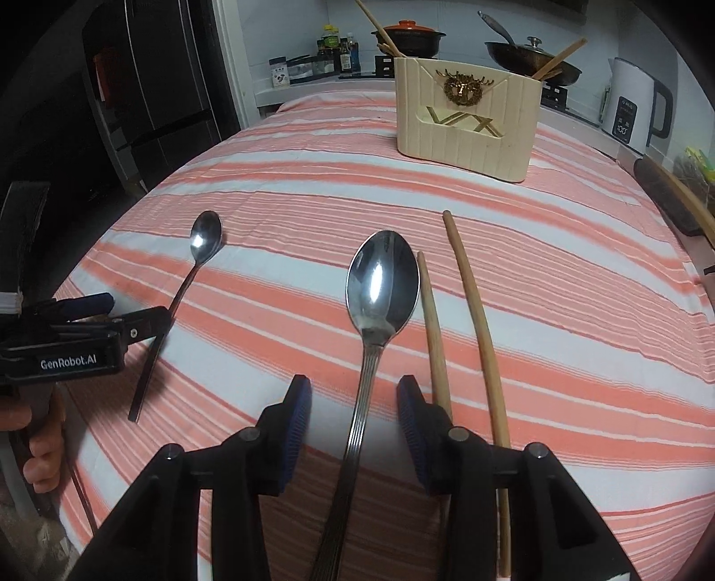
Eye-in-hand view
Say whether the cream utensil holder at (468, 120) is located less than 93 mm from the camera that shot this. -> no
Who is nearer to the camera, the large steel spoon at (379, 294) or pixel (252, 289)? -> the large steel spoon at (379, 294)
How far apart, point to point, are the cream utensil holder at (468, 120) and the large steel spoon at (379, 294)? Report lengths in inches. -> 8.8 in
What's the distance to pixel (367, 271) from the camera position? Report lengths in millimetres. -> 144 mm
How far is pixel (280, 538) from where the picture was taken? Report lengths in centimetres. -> 8.4 cm
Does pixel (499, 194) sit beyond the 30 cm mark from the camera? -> no
